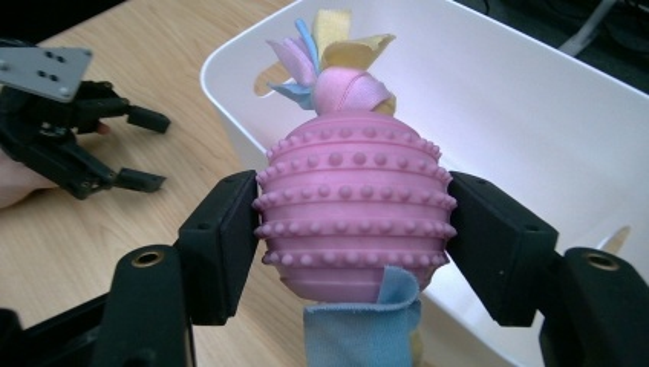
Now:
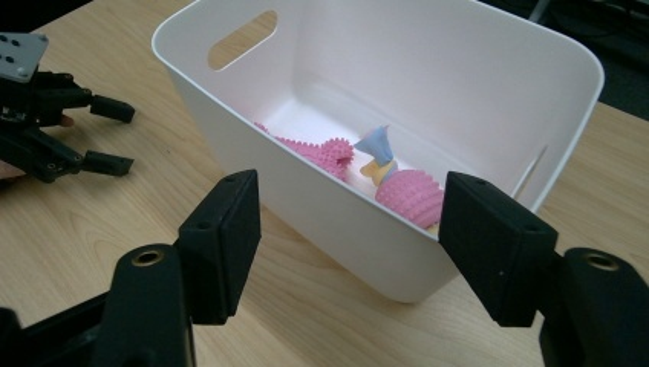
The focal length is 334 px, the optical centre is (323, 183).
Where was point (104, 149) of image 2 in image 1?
[138, 160]
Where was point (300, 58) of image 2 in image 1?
hidden
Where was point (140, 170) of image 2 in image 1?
[171, 187]
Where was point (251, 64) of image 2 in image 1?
hidden
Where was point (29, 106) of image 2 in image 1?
[68, 119]
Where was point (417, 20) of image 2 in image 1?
[483, 61]
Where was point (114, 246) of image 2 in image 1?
hidden
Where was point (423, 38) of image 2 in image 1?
[487, 81]
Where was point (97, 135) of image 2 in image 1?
[131, 143]
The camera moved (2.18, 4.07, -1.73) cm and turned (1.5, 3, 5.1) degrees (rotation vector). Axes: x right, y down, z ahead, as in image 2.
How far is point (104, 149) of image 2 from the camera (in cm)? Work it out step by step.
Match in image 1: (138, 160)
Lens distortion: small
Without the rotation = (138, 160) rotated by (-1.5, -3, -5.1) degrees = (114, 186)
Disparity in y = 186 - 149 = 37 px
Pixels from centre = 186 - 183 = 3 px
Depth = (focal length · move down - pixels from centre · move ahead) / disparity = (334 · 4.07 - 3 · (-1.73)) / 37 = (1359.38 - (-5.19)) / 37 = 1364.57 / 37 = 36.9 cm
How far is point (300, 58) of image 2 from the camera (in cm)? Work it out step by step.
Match in image 1: hidden, so can't triangulate
Estimated depth ≈ 37.0 cm
